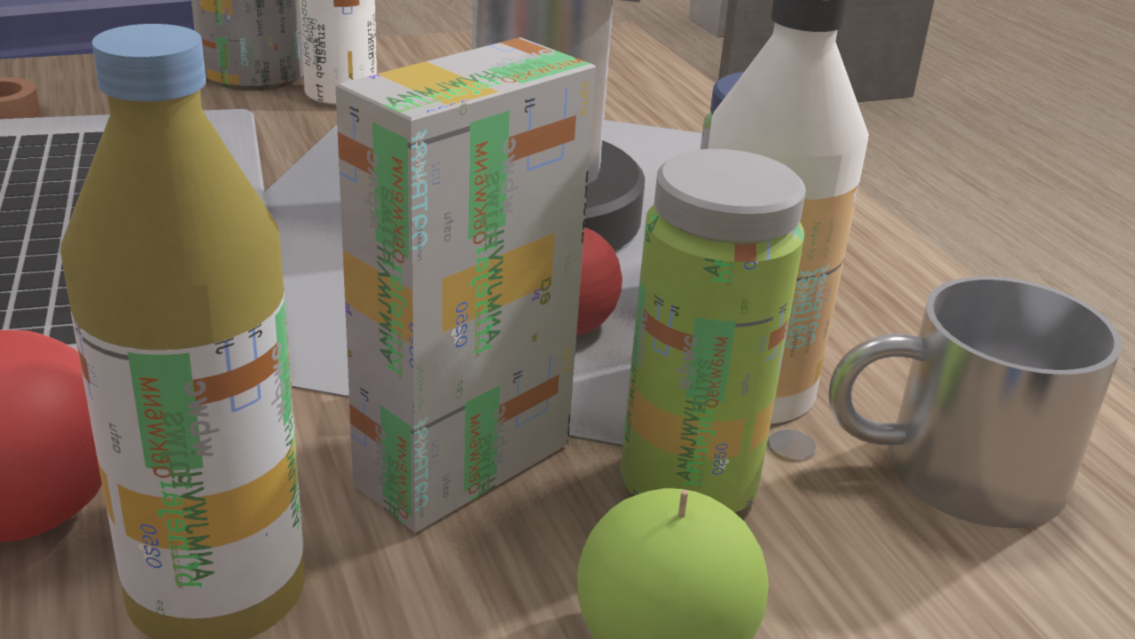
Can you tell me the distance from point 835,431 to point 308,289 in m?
0.288

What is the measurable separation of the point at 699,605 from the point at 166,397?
0.599 feet

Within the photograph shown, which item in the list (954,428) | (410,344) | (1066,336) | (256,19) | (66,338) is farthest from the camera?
(256,19)

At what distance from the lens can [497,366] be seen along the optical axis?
1.558 feet

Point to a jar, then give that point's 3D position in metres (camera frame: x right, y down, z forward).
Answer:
(711,323), at (0.054, 0.001, 0.440)

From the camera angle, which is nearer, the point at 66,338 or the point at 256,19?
the point at 66,338

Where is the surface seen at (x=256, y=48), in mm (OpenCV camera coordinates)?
(-229, -200, 874)

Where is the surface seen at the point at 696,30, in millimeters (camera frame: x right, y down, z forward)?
(387, -866, 3554)

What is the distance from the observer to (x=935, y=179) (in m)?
2.689

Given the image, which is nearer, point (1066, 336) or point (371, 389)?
point (371, 389)

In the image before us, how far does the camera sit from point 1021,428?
0.480 meters

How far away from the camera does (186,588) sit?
0.408m

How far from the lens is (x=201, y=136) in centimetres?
35.2

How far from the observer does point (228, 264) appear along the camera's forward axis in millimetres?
356

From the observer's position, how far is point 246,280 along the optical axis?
362 millimetres

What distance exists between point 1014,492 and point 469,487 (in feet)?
0.750

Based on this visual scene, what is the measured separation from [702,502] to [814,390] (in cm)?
17.2

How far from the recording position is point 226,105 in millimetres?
867

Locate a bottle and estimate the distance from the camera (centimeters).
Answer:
(183, 353), 36.0 centimeters
